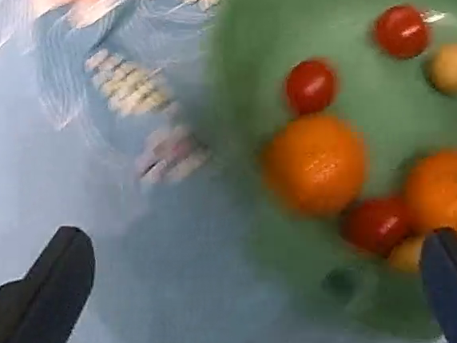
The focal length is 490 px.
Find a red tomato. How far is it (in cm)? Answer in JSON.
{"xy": [401, 30], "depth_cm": 26.0}
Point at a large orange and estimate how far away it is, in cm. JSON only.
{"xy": [316, 161], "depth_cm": 20.0}
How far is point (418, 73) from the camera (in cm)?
26.6
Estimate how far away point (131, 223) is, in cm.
22.7
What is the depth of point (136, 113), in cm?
22.5
